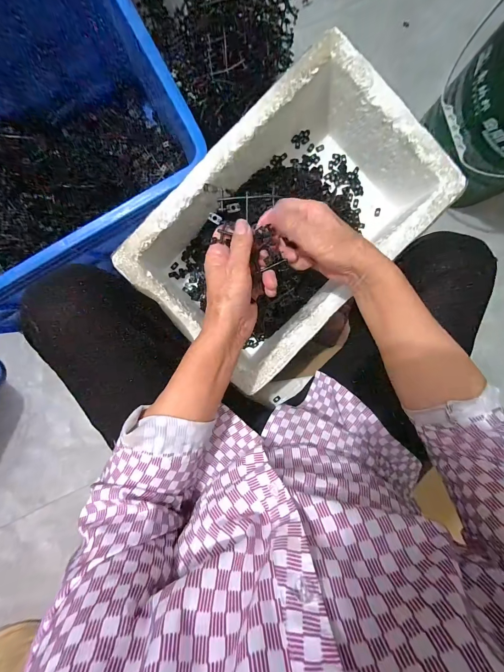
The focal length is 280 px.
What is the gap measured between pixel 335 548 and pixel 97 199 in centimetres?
74.3

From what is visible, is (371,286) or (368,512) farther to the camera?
(371,286)

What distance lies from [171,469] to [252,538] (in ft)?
0.358

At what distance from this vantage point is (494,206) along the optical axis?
69.9 cm

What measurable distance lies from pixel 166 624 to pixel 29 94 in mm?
781

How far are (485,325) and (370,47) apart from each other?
30.64 inches

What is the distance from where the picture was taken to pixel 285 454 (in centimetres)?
31.4

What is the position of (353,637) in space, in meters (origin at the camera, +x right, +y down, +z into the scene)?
(0.060, 0.178, 0.163)

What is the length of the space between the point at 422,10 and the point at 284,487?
3.521 feet

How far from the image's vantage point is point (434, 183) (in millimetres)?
384

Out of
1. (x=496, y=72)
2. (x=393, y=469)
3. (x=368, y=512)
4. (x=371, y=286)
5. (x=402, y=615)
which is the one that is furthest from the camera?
(x=496, y=72)

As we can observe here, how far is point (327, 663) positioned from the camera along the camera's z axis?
0.488 ft

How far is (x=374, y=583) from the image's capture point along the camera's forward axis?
0.189m

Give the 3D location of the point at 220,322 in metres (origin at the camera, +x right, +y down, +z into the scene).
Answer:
(-0.031, -0.013, 0.273)

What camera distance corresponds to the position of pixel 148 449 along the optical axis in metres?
0.274

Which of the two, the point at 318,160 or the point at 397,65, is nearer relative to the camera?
the point at 318,160

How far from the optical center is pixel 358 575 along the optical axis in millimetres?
195

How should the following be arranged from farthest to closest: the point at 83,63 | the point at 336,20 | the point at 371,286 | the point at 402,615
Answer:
1. the point at 336,20
2. the point at 83,63
3. the point at 371,286
4. the point at 402,615

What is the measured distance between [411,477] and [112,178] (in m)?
0.786

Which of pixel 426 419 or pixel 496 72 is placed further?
pixel 496 72

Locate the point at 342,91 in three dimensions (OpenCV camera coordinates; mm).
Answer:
(126, -342, 385)

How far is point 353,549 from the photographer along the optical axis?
0.209 meters

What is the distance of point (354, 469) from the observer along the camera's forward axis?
305mm
